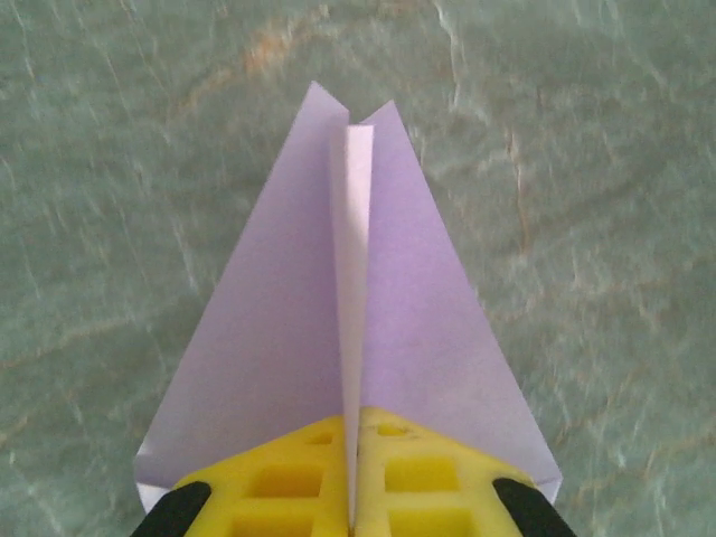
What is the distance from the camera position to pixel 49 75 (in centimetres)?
11.9

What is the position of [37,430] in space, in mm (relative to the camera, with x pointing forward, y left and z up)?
(108, 78, -40)

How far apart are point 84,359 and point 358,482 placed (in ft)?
0.279

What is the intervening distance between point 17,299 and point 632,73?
0.212 metres

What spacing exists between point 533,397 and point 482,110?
0.094 m

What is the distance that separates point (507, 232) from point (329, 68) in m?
0.076

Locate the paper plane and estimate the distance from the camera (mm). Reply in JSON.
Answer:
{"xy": [274, 324], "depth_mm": 106}

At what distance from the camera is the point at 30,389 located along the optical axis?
4.27 inches

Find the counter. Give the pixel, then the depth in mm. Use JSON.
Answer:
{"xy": [604, 224], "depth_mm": 150}

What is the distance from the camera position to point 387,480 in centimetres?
6.9

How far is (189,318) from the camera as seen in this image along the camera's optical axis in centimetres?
11.8

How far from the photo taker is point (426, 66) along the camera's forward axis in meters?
0.144

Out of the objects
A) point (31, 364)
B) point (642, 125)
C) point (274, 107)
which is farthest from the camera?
point (642, 125)

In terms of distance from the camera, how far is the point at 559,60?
0.155m

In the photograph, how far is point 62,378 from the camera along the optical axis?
11.0 centimetres

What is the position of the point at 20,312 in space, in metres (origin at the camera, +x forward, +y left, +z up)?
(0.110, 0.084, -0.011)

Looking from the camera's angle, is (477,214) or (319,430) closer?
(319,430)

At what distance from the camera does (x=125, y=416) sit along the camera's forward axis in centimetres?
11.2

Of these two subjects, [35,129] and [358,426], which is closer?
[358,426]
